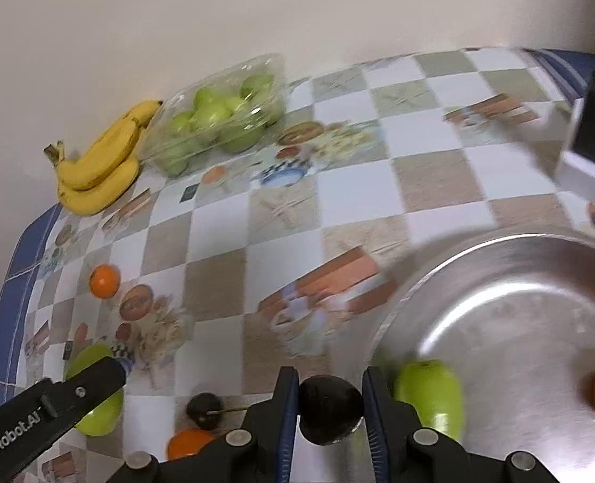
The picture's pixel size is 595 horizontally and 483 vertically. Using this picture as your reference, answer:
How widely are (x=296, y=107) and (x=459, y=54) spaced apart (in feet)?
0.717

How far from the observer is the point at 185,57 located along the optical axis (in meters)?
0.380

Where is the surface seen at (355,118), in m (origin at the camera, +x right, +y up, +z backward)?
(0.057, 0.130, -0.322)

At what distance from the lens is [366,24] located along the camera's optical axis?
340 mm

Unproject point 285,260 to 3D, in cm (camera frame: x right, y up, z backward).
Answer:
(-0.9, -1.5, -25.7)

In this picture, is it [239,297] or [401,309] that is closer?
[401,309]

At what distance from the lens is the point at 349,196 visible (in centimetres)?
26.7

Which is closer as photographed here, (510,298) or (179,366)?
(510,298)

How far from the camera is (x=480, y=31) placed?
0.315 m

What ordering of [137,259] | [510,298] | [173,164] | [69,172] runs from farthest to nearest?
[69,172]
[173,164]
[137,259]
[510,298]

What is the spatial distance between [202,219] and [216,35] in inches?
9.89

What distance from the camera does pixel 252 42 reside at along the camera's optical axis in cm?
36.8

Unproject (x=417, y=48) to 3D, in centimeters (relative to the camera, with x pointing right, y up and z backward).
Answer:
(14.7, 26.1, -35.4)

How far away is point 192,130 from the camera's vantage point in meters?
0.342

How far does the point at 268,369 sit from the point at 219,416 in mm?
50

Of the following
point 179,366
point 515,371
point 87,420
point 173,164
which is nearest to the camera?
point 87,420

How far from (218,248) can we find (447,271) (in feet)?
0.647

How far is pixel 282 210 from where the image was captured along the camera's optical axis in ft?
0.934

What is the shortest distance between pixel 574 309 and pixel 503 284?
0.187 ft

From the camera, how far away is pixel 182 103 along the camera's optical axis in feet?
1.344

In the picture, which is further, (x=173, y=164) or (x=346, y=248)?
(x=173, y=164)

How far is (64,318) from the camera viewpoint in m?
0.347

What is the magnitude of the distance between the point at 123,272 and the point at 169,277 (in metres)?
0.081
